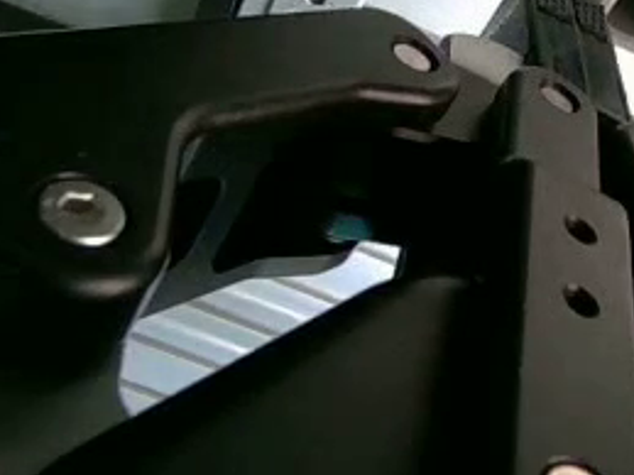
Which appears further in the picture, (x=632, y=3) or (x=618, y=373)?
(x=632, y=3)

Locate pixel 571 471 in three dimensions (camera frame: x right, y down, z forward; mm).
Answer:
(18, 16, 68)

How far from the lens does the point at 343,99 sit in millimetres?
103

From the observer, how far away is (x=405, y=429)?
0.248ft

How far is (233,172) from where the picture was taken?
3.91 inches

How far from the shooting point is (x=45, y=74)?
87 mm

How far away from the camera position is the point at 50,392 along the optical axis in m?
0.08

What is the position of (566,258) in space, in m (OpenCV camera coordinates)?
(0.023, 0.002, 0.088)

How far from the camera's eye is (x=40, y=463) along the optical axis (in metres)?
0.07

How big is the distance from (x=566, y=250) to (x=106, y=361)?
0.133 ft

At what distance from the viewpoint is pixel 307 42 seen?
10.7 centimetres

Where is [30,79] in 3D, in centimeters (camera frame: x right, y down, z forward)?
(-2.4, -1.4, 8.6)

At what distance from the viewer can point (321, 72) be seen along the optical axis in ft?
0.34

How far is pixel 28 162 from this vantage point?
0.258ft

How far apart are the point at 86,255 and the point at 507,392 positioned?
0.03 metres

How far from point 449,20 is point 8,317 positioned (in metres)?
0.34

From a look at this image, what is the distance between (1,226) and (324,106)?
0.04m

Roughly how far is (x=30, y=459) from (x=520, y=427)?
33mm

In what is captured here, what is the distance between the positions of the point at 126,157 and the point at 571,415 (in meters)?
0.04
